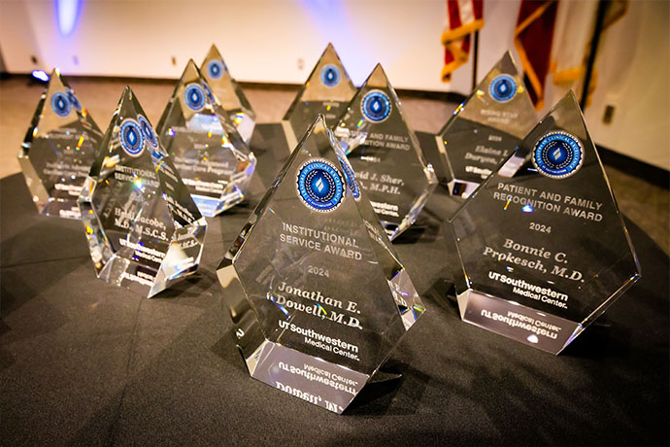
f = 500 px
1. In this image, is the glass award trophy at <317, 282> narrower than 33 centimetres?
yes
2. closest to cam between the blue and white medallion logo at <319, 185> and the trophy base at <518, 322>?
blue and white medallion logo
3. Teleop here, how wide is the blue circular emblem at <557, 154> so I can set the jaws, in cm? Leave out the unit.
4.0
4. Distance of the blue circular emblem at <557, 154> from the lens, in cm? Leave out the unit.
39.7
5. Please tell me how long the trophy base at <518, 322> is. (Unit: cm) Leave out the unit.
10.5
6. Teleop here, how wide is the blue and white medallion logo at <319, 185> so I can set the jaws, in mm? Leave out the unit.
37
